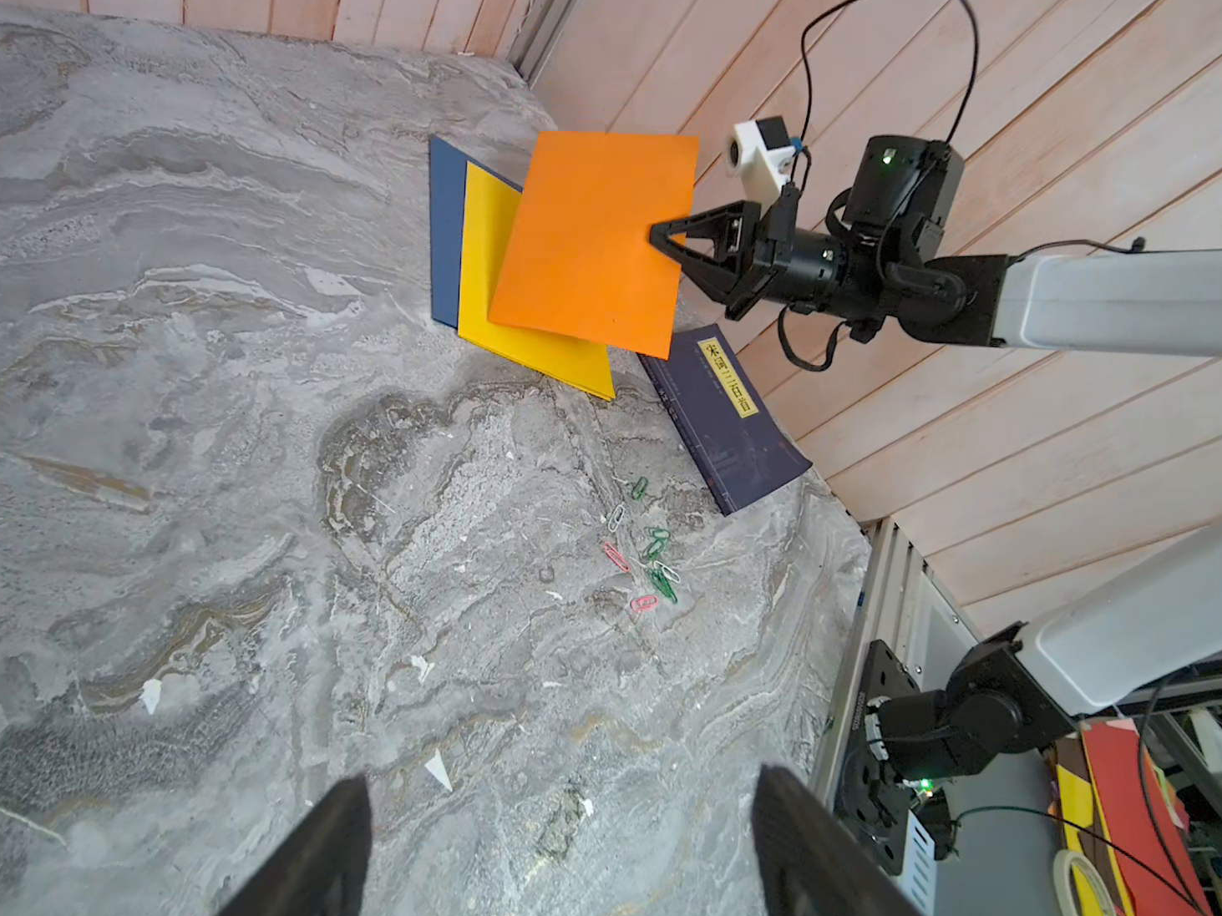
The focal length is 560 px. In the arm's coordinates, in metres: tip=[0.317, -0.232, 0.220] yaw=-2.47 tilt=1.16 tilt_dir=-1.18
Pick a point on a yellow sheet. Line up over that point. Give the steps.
Yellow sheet: pixel (575, 362)
Spot straight below the gripper: (305, 857)
Error right in the picture ≈ 0.136 m
Error up in the picture ≈ 0.339 m
Picture right, in the arm's axes = (cos(yaw), sin(yaw)) = (cos(-2.47), sin(-2.47)) = (-0.783, -0.622)
Picture up, in the arm's axes = (-sin(yaw), cos(yaw)) = (0.622, -0.783)
Move = error right · picture right + error up · picture up = 0.136 · (-0.783, -0.622) + 0.339 · (0.622, -0.783) = (0.104, -0.350) m
New position = tip + move = (0.317, -0.232) + (0.104, -0.350) = (0.421, -0.582) m
Distance to move = √(0.104² + (-0.350)²) = 0.365 m
Already lined up (within 0.02 m)? 0.365 ≥ 0.02, so no
